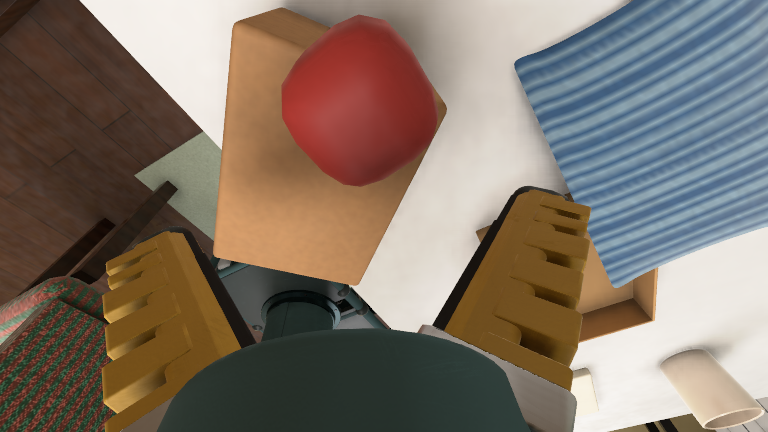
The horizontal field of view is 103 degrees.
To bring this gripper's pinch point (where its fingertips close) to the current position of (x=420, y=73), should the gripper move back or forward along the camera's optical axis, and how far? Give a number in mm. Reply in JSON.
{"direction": "back", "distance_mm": 21}

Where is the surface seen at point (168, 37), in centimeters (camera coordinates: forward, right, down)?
(19.8, -14.0, -11.6)

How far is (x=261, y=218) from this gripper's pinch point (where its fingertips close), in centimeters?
8.7

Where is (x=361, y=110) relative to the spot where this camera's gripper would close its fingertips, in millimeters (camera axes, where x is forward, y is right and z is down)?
(-28, 4, -40)

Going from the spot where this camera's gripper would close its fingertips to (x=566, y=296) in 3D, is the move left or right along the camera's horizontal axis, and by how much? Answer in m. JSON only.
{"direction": "right", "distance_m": 0.050}

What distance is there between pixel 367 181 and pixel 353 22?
50mm

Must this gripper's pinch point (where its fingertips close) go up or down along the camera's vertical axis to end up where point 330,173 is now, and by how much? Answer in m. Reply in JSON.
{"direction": "up", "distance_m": 0.024}

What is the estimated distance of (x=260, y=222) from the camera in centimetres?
18.1

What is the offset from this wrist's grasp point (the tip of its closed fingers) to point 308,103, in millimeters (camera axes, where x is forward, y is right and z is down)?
(-27, -12, -42)

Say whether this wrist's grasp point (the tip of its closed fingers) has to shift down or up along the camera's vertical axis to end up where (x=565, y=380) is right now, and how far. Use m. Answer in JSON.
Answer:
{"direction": "down", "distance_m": 0.019}

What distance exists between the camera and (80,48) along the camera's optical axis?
82.4cm

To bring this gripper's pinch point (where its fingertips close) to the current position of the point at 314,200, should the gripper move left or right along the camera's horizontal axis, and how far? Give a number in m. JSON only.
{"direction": "left", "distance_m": 0.029}

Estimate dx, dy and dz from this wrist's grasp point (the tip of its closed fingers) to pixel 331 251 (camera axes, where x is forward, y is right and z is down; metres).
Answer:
(0.081, -0.024, 0.014)

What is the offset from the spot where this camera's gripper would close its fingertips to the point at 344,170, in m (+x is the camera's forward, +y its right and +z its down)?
(-0.014, -0.003, -0.024)

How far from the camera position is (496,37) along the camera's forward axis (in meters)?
0.209

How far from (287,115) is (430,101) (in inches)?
1.79

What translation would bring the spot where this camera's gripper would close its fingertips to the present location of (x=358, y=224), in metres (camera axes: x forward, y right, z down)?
(0.069, -0.005, -0.004)

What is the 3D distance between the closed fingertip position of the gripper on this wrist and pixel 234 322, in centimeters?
5.4

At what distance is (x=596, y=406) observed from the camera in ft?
1.953

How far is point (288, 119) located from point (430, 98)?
0.046 metres
